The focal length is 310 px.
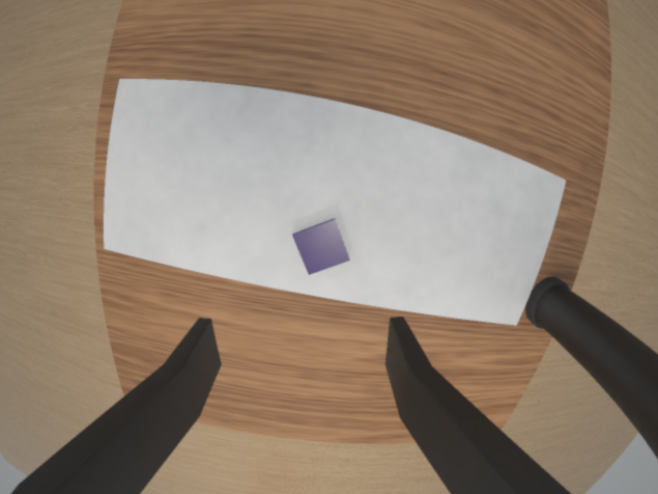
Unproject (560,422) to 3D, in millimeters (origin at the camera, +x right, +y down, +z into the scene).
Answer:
(1794, 1362, 1657)

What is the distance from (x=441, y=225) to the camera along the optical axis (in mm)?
393

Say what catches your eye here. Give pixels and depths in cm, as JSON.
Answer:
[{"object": "tile", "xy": [321, 246], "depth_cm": 38.8}]

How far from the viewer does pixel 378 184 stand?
37.5 cm

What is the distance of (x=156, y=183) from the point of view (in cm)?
36.4

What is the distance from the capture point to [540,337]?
18.12 inches

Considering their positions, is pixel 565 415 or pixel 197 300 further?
pixel 565 415

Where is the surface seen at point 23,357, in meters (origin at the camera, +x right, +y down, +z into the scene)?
(-2.243, 0.806, 1.371)

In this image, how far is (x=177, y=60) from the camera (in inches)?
12.61

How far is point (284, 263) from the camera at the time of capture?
40.1cm

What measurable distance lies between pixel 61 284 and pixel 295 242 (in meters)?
1.628

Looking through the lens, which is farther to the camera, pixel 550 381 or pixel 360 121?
pixel 550 381

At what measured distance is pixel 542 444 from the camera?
172.6 centimetres

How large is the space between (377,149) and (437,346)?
0.309 m

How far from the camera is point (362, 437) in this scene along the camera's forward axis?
0.509 metres

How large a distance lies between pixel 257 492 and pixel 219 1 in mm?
2557

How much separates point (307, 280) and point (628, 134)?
75.71 inches

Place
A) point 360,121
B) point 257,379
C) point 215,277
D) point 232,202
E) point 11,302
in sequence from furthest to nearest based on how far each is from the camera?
point 11,302, point 257,379, point 215,277, point 232,202, point 360,121
